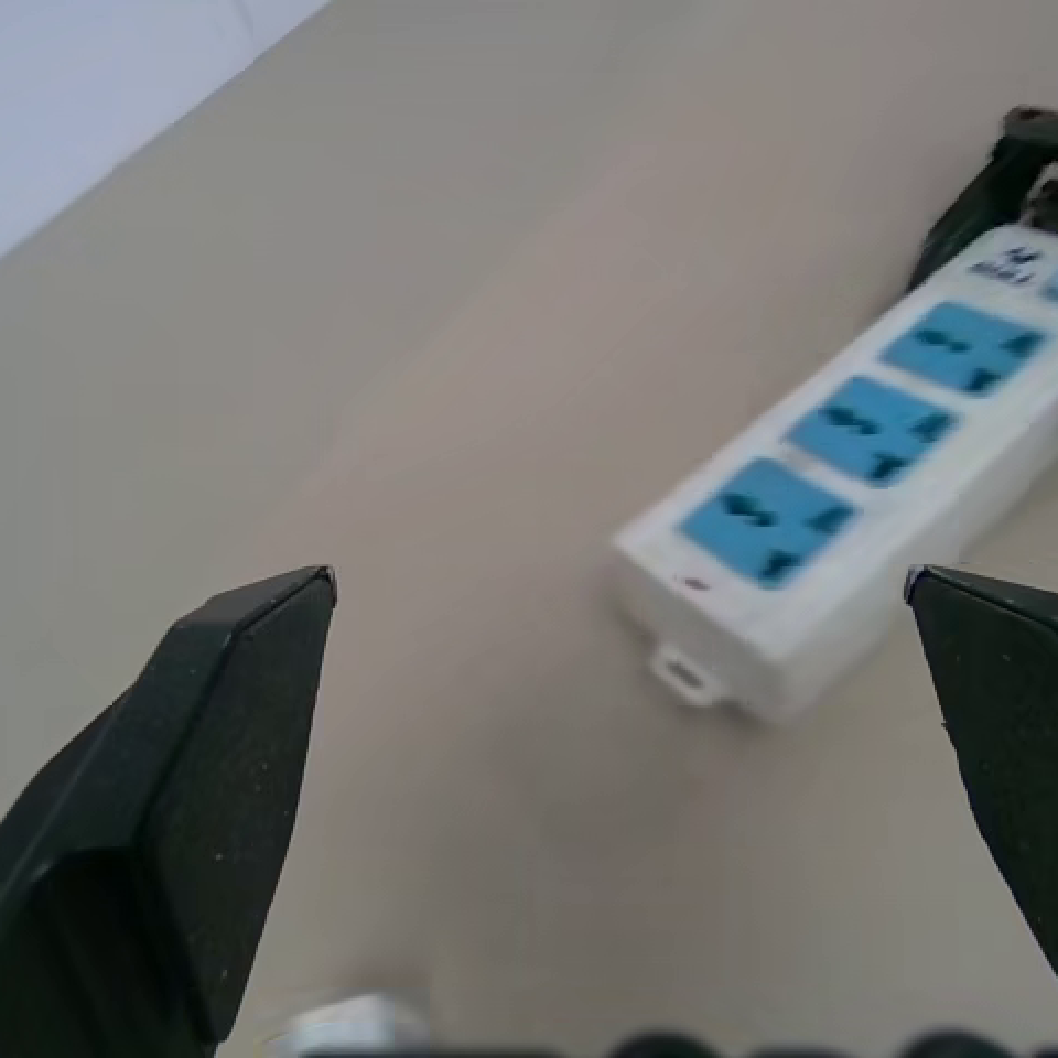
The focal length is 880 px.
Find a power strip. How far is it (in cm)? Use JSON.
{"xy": [763, 574], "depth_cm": 21.8}
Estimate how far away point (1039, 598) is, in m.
0.082
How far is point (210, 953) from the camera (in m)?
0.066
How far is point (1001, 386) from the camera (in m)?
0.232
